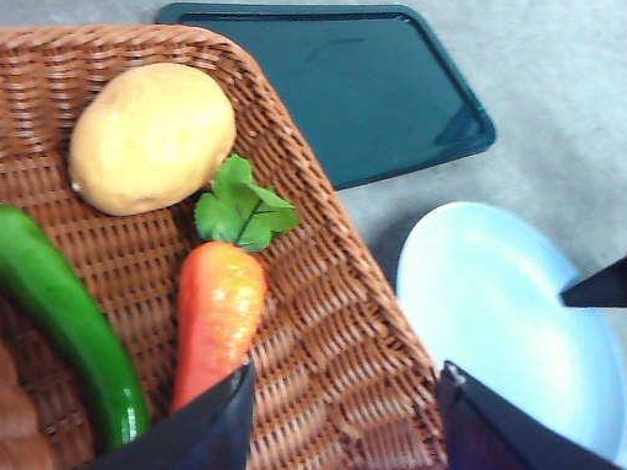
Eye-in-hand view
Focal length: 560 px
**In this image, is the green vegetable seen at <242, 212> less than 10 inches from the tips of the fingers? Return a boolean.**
True

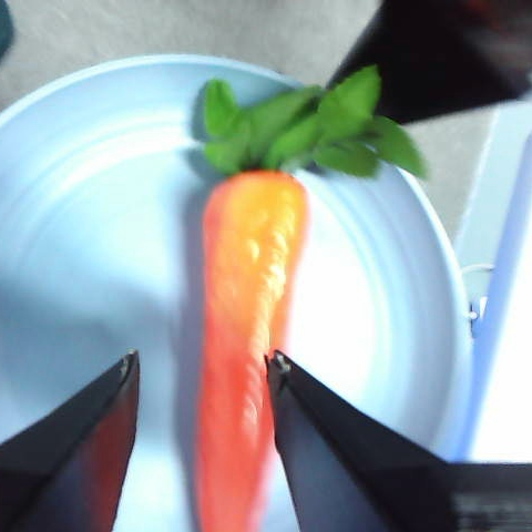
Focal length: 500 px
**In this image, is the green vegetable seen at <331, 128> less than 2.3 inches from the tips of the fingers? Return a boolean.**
False

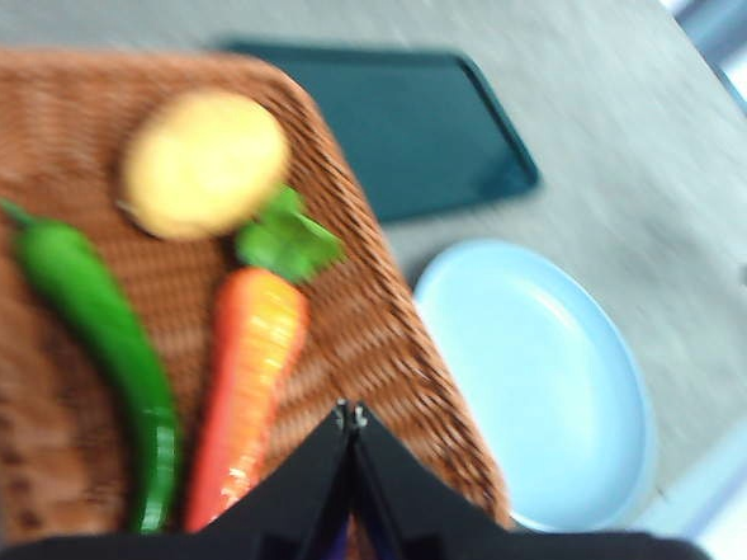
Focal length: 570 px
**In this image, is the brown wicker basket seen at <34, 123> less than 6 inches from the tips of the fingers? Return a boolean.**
False

